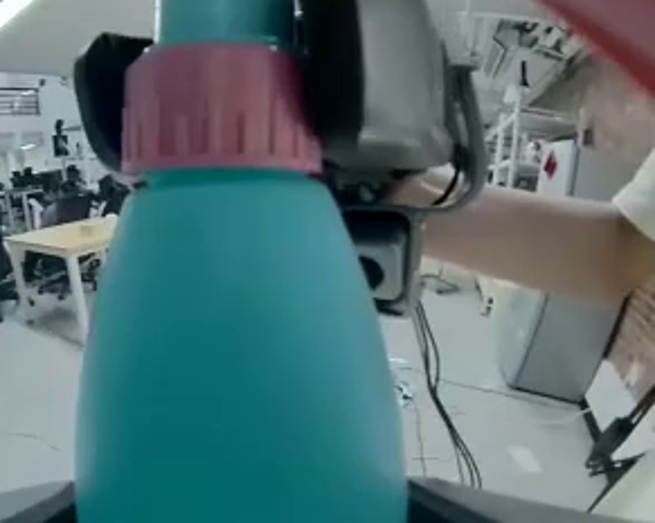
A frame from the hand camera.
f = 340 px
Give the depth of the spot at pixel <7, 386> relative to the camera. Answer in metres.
It's roughly 1.39 meters from the lens.
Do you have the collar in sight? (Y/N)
Y
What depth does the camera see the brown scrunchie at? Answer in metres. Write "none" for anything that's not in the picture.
none
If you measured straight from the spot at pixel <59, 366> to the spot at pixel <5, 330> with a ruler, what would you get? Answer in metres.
Approximately 0.92 meters.
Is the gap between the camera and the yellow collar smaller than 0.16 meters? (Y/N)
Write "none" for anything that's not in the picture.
none
